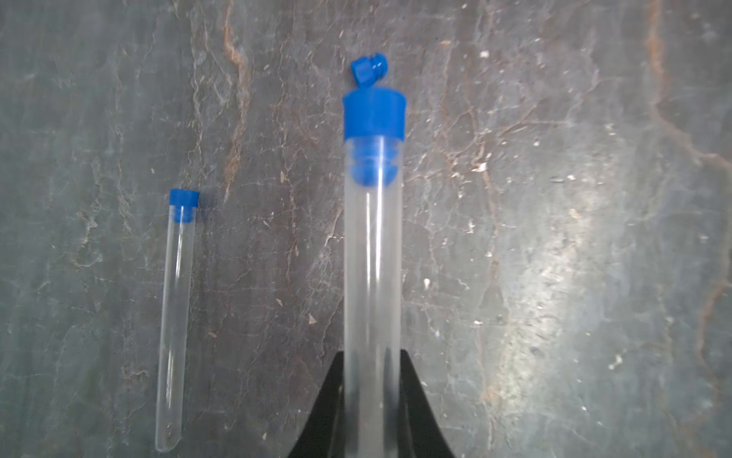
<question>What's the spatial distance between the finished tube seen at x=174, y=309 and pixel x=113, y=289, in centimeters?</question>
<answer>It comes to 5.5 cm.</answer>
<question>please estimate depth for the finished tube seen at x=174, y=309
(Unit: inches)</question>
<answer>7.0 in from the camera.</answer>
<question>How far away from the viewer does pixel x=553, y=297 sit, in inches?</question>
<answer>Pixel x=553, y=297 sits about 5.5 in away.</answer>
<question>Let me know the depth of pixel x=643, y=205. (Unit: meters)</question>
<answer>It's about 0.135 m away.</answer>
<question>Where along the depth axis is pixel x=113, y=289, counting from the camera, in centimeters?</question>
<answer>18.9 cm or so.</answer>
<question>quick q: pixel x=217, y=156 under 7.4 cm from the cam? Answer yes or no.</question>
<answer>No</answer>
